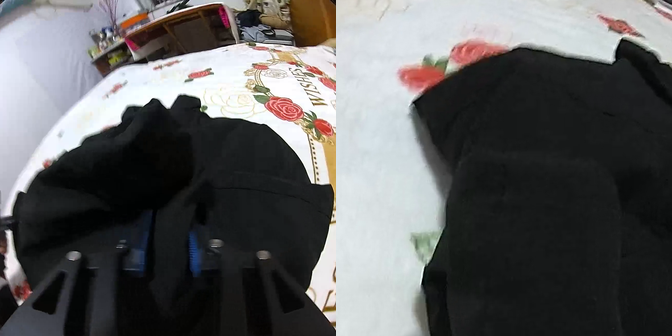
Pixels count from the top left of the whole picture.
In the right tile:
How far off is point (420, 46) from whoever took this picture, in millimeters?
~375 mm
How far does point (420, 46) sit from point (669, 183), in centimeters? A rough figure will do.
~30 cm
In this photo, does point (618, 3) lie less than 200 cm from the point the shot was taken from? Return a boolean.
True
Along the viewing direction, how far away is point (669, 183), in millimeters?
~217 mm
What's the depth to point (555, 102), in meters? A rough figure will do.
~0.24 m
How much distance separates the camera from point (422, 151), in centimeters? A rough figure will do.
~26 cm
